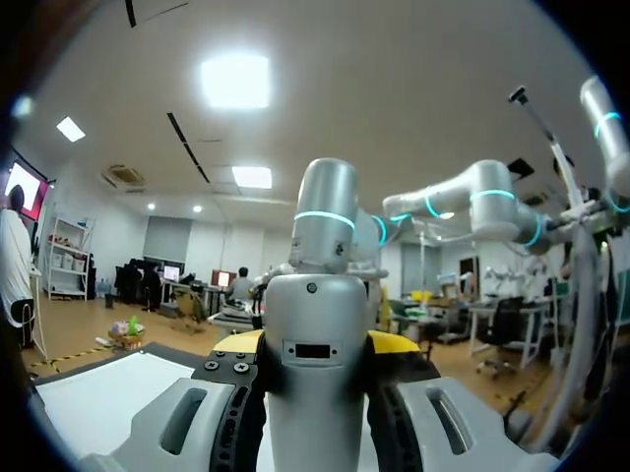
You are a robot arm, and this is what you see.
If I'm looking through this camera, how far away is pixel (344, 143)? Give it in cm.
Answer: 224.0 cm
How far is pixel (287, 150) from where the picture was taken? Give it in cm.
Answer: 243.2 cm
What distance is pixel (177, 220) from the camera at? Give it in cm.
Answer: 446.8 cm
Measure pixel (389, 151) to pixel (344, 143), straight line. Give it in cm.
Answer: 57.2 cm
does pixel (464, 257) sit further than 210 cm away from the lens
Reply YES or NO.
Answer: YES
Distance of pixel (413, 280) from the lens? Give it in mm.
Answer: 4466 mm
